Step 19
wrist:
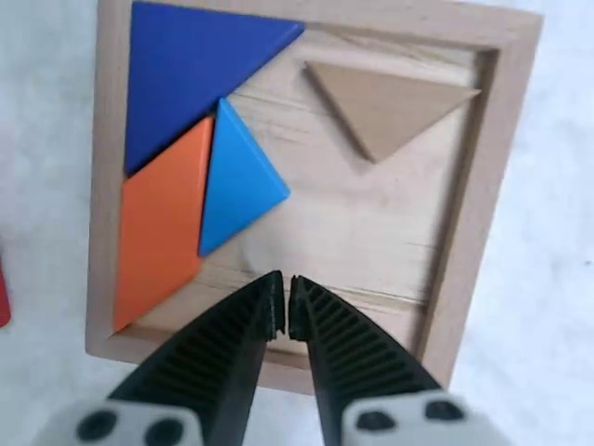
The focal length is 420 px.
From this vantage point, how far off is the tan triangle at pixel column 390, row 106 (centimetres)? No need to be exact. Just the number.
12

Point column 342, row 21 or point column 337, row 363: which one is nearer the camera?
point column 337, row 363

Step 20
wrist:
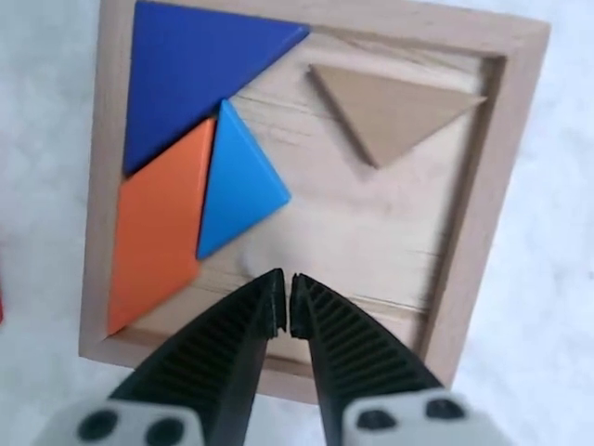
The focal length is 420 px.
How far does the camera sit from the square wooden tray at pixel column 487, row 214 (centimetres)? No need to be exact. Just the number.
13

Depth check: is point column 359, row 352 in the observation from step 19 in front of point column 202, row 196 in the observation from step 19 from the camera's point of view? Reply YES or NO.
YES

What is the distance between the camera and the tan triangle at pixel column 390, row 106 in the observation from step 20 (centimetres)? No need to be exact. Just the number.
12

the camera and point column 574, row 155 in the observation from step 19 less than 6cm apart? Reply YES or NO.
NO

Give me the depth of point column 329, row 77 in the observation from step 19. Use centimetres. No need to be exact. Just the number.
12

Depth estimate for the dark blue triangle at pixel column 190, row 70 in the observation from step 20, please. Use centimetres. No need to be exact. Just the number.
12

